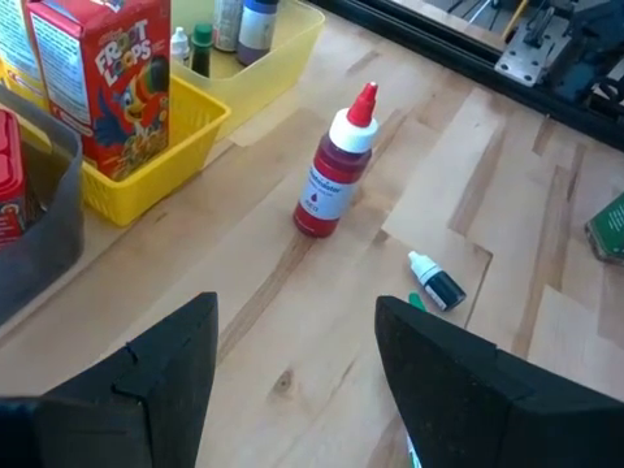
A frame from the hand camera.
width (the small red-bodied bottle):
3.2 cm.
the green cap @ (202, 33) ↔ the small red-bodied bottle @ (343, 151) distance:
18.1 cm.
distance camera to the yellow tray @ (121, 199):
25.6 cm.
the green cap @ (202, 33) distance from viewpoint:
35.0 cm.
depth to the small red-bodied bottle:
25.7 cm.
